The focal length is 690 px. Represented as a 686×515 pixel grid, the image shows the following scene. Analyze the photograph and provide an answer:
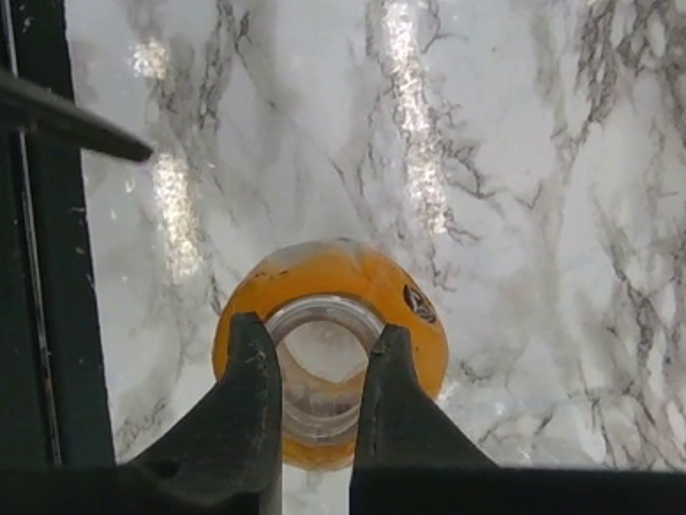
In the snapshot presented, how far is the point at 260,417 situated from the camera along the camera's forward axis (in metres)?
0.09

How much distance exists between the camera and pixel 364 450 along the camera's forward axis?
0.269 feet

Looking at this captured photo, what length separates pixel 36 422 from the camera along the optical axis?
39.6 cm

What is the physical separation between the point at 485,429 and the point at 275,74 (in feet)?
0.76

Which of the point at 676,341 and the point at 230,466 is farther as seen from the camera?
the point at 676,341

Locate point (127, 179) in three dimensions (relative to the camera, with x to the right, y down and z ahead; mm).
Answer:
(-122, -44, 395)

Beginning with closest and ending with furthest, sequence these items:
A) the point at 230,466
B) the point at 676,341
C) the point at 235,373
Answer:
the point at 230,466
the point at 235,373
the point at 676,341

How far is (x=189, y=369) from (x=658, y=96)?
0.31 meters

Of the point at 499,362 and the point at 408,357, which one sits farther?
the point at 499,362

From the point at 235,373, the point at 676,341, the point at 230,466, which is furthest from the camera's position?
the point at 676,341

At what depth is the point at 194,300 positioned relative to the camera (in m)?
0.39

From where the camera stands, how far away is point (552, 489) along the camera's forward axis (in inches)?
1.32

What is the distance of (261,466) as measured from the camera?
77mm

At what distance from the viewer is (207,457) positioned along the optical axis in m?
0.08

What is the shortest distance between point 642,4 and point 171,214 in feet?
0.97

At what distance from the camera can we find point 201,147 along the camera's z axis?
0.39m

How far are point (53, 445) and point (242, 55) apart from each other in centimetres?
24.5

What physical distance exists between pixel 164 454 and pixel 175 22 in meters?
0.36

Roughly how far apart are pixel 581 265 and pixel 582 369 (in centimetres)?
5.9

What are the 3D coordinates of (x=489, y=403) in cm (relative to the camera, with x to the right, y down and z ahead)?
(8.2, 8.2, 38.9)

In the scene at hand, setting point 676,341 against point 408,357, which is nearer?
point 408,357

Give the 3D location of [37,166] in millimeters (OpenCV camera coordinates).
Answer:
(-174, -52, 398)

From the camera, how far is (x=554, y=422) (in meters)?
0.39
